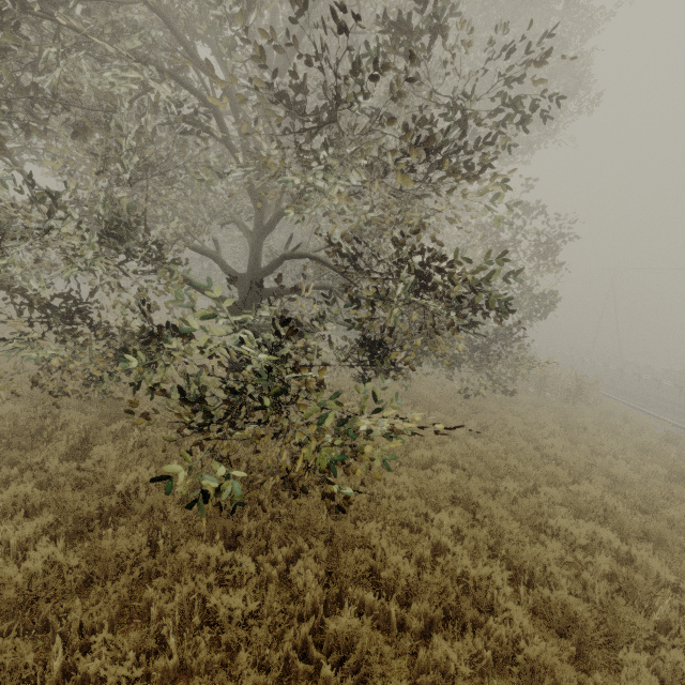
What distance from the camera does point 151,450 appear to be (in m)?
6.97

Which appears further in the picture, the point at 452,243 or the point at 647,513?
the point at 452,243

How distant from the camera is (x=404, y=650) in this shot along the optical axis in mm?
4250

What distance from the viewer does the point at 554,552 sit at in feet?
19.8

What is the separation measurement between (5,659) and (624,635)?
7.11 m

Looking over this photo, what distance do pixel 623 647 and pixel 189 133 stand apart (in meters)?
10.0

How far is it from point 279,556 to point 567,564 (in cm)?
524

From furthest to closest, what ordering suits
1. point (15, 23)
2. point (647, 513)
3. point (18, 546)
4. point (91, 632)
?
point (647, 513)
point (18, 546)
point (15, 23)
point (91, 632)

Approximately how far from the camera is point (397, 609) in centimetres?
448

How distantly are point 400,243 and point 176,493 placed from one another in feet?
17.8

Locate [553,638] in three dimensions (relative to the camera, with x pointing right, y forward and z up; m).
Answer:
(2.67, 4.32, -3.73)

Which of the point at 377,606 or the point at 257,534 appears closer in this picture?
the point at 377,606

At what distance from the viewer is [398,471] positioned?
815 cm

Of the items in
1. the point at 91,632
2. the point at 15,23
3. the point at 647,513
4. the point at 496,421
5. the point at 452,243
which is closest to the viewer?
the point at 91,632

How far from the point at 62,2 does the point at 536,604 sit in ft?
35.6

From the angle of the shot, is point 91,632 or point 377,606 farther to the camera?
point 377,606

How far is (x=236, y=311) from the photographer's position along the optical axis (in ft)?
28.5

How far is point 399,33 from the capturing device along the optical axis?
173 inches

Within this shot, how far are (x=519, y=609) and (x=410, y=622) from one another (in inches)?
58.6

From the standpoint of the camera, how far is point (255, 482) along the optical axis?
6.39 m

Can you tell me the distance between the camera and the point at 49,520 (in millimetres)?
4977

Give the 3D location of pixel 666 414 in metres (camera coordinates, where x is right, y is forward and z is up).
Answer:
(17.10, 18.09, -3.82)

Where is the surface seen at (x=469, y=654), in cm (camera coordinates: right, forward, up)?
(143, 386, -352)
